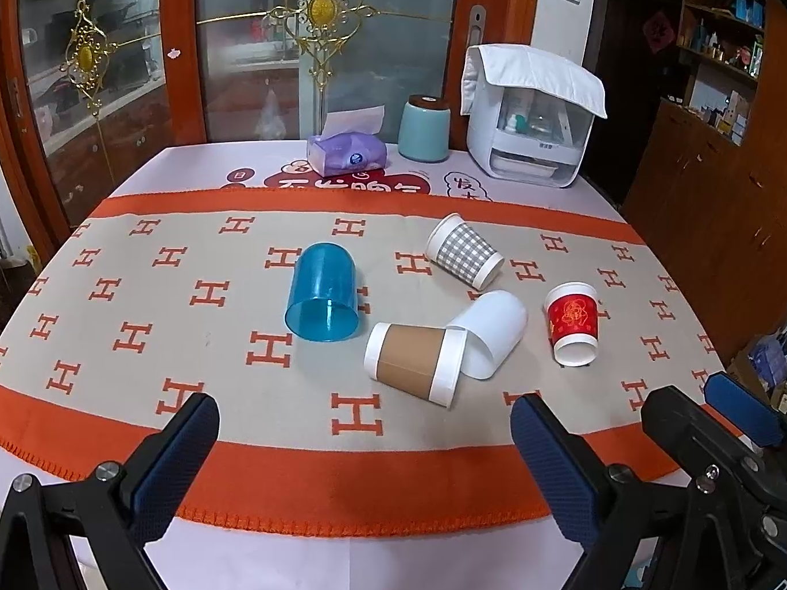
In image pixel coordinates, with x growing rightward, does the purple tissue pack have a smaller x value than the white cup at (495,318)? yes
If pixel rows were numbered from the bottom of the photo upward, which of the blue plastic cup at (323,290) or the purple tissue pack would sit on a lower-numbered row? the blue plastic cup
Scanning the image column by column from left to right, which do you reach first, the purple tissue pack or the white cup at (495,318)? the purple tissue pack
